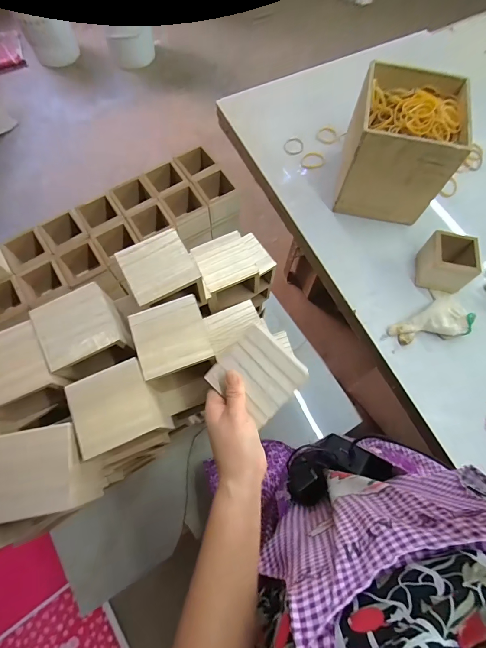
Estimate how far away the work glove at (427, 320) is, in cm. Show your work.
Edges: (386, 330), (475, 315)
Physical size ≈ 20.5 cm
Size in pixels = √((475 − 386)² + (330 − 315)²) = 90 px
Focal length ≈ 340 px
Distance = focal length × physical size / size in pixels = 340 × 20.5 / 90 = 77.4 cm
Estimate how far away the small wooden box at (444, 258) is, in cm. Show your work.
Edges: (414, 262), (481, 262)
Physical size ≈ 15.1 cm
Size in pixels = 481 − 414 = 67 px
Distance = focal length × physical size / size in pixels = 340 × 15.1 / 67 = 76.6 cm
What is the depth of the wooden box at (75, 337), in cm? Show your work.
Edges: (42, 352), (122, 316)
Physical size ≈ 11.8 cm
Size in pixels = √((122 − 42)² + (352 − 316)²) = 88 px
Distance = focal length × physical size / size in pixels = 340 × 11.8 / 88 = 45.6 cm
